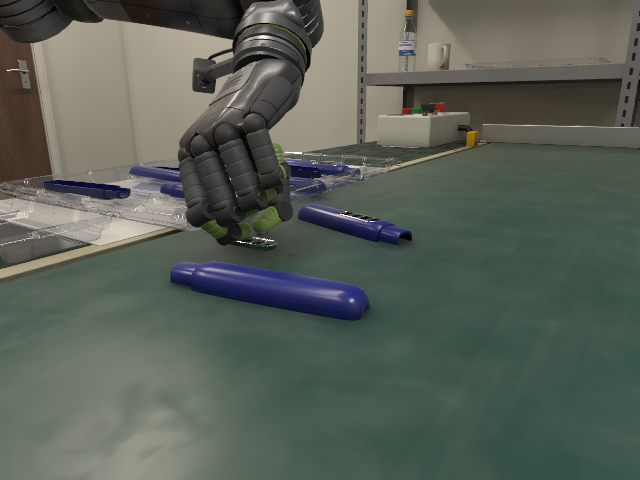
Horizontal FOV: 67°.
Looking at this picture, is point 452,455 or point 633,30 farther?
point 633,30

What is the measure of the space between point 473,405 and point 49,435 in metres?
0.15

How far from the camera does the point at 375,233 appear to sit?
383mm

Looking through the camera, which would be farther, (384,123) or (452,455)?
(384,123)

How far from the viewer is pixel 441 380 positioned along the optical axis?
0.20 meters

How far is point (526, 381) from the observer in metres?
0.19

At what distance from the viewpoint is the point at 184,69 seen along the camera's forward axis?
2.94 meters

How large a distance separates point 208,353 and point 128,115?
345.5 cm

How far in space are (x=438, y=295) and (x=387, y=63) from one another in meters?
2.12

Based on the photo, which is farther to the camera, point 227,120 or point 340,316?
point 227,120

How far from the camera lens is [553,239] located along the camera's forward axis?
38.6 cm

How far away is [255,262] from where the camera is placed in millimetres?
338

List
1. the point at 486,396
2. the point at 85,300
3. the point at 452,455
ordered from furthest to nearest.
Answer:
the point at 85,300, the point at 486,396, the point at 452,455

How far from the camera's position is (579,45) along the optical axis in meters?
1.77

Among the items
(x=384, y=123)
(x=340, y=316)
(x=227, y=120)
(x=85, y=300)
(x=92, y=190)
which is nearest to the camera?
(x=340, y=316)

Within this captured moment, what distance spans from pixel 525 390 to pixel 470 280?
0.12 metres

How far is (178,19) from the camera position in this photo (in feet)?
1.48

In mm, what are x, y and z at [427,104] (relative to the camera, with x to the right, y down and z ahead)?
(270, -341, 1204)

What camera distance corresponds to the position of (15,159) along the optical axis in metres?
2.75

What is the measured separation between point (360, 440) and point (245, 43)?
1.028ft

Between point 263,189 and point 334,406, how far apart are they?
185mm

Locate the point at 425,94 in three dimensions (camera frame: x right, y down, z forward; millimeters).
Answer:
(471, -649, 2138)

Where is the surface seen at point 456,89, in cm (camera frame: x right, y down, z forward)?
(58.6, -64.6, 205.8)
